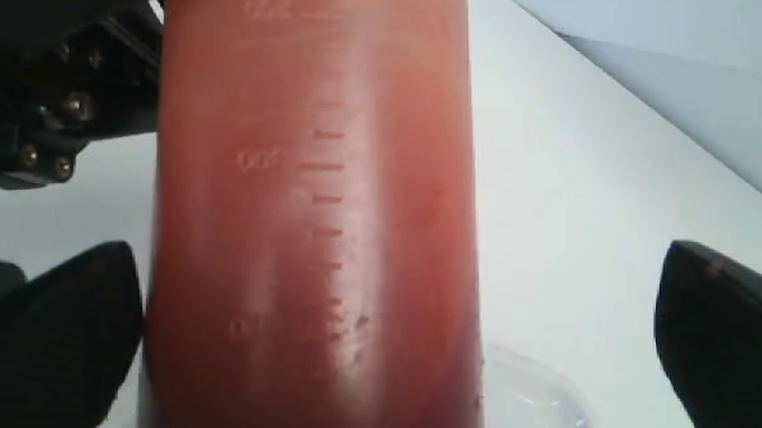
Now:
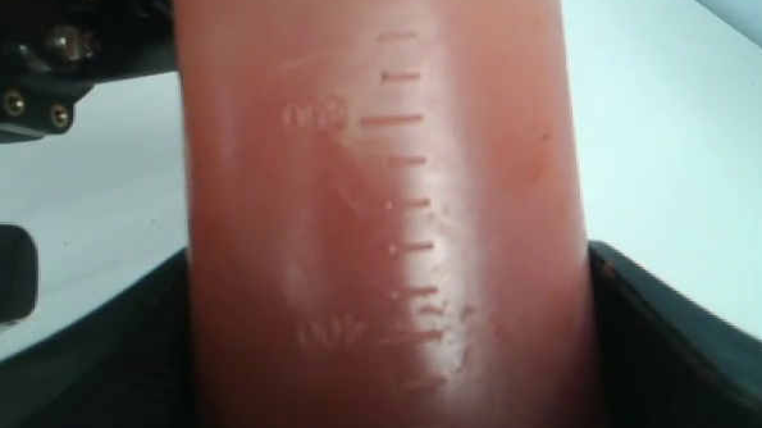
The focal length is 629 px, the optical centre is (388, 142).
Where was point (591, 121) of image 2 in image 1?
[529, 189]
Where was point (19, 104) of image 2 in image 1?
[33, 156]
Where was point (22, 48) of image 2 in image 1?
[42, 108]
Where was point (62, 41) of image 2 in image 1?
[76, 104]
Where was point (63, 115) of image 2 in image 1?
[66, 167]
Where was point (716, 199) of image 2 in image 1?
[640, 262]
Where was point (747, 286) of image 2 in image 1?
hidden
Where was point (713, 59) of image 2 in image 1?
[637, 136]
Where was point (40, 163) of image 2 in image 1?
[1, 222]
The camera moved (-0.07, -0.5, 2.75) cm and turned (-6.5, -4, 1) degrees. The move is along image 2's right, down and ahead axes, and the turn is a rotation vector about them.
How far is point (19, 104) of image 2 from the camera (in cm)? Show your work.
Same point in image 1: (33, 156)
Lens distortion: small
Corrected for the turn = (33, 156) rotated by (6.5, 4, -1) degrees = (87, 91)
Shift in x = 87 - 19 = 68 px
Pixels from centre = 87 - 388 = -301 px
Depth = (focal length * move right - pixels from centre * move ahead) / shift = (629 * (-0.07) - (-301) * 2.75) / 68 = (-44.03 - (-827.75)) / 68 = 783.72 / 68 = 11.5 cm
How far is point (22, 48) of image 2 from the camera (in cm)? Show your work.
Same point in image 1: (42, 108)
Lens distortion: small
Corrected for the turn = (42, 108) rotated by (6.5, 4, -1) degrees = (92, 44)
Shift in x = 92 - 22 = 70 px
Pixels from centre = 92 - 388 = -296 px
Depth = (focal length * move right - pixels from centre * move ahead) / shift = (629 * (-0.07) - (-296) * 2.75) / 70 = (-44.03 - (-814)) / 70 = 769.97 / 70 = 11.0 cm
